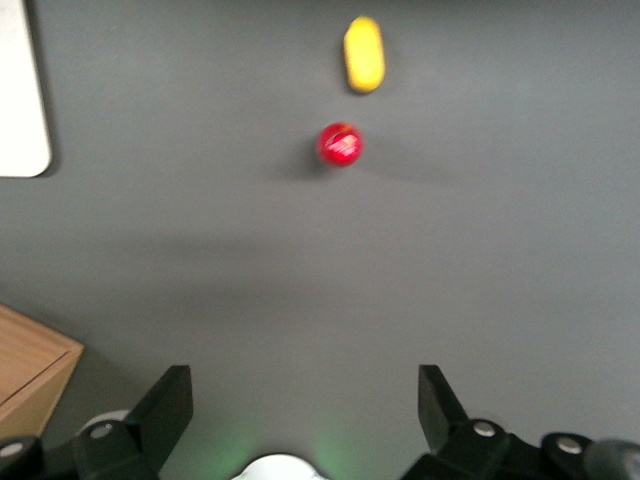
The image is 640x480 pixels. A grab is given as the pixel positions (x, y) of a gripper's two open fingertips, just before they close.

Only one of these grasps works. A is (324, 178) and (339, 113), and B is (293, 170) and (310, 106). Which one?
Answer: A

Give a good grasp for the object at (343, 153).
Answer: [[331, 124], [351, 172]]

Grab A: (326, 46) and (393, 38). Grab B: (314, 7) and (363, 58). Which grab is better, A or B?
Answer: A

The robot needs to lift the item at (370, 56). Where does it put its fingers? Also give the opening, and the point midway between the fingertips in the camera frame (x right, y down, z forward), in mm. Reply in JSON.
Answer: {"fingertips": [[338, 61], [385, 52]], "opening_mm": 62, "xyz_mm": [48, -237, 495]}

